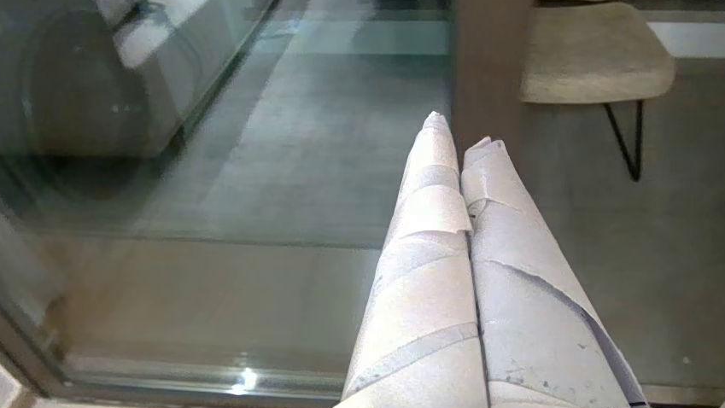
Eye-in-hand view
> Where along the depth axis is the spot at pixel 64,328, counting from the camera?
115.6 cm
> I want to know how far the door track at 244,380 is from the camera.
122.4 cm
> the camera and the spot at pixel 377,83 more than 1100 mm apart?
No
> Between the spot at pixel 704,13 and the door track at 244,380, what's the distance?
201.6 cm
